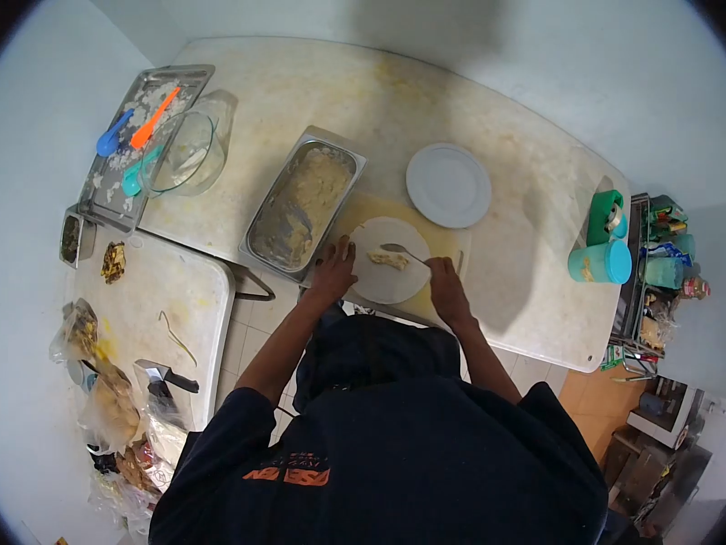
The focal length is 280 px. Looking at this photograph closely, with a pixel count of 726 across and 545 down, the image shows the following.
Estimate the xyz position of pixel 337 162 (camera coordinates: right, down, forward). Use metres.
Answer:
(-0.066, -0.280, 0.670)

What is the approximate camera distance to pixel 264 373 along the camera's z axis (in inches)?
14.14

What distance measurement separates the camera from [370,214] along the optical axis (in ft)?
2.210

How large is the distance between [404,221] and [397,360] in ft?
1.158

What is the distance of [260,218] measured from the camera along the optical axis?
620 millimetres

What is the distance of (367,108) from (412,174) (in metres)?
0.231

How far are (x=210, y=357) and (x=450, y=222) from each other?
721mm

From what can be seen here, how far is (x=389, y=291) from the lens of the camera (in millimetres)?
653

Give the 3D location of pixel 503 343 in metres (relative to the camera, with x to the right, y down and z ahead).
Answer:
(0.377, 0.186, 0.663)

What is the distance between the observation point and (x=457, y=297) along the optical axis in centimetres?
51.4

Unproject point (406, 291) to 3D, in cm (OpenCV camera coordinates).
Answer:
(10.1, 4.5, 64.5)

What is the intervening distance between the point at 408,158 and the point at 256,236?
422 millimetres

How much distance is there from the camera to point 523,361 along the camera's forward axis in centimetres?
145.6

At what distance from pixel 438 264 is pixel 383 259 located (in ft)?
0.508

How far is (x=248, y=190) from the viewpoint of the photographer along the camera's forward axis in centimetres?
68.0

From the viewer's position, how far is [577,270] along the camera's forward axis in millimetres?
660

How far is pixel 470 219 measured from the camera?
0.672 m

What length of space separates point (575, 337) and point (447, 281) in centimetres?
54.2
